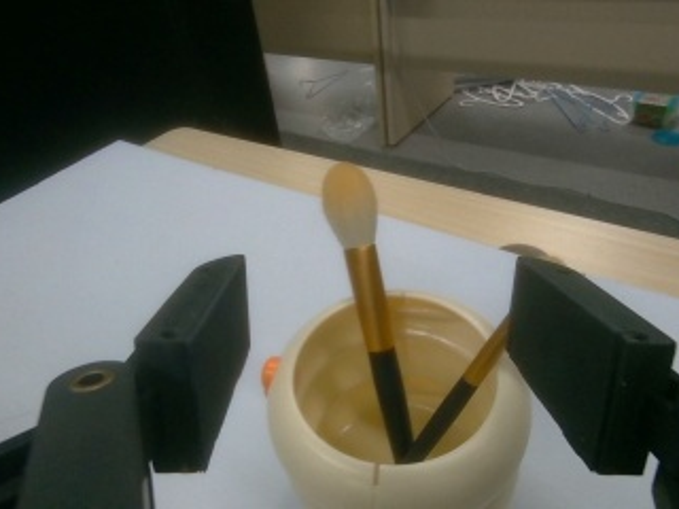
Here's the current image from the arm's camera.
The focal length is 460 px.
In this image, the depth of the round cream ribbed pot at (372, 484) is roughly 6 inches.
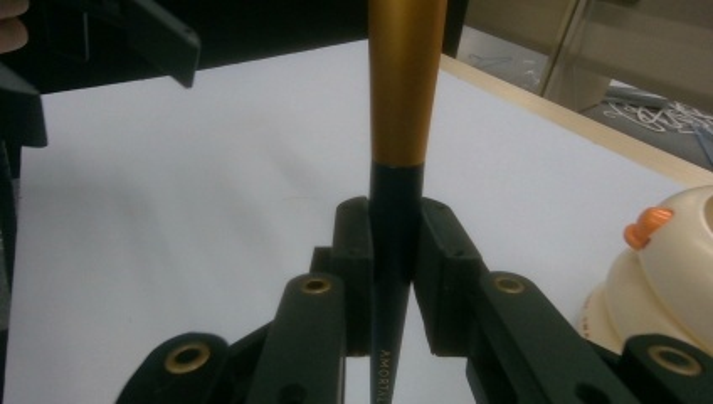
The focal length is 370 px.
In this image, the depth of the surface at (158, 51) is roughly 7 inches.
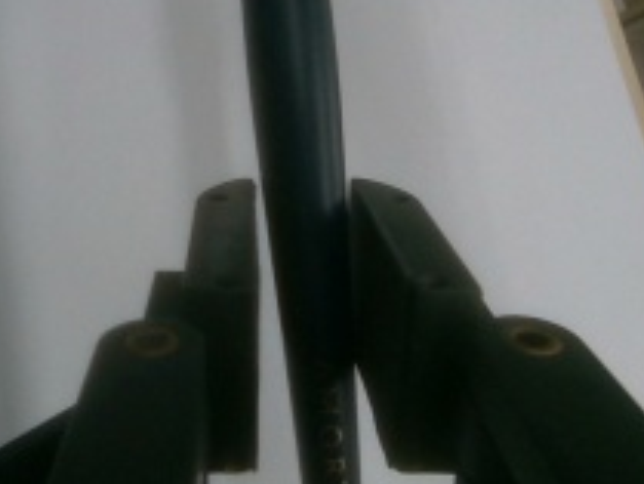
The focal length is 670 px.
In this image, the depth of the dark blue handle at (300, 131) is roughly 3 inches.
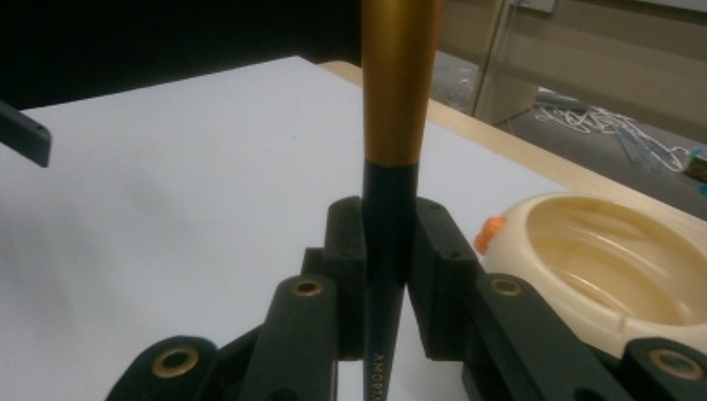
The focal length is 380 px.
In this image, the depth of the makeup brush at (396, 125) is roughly 3 inches.
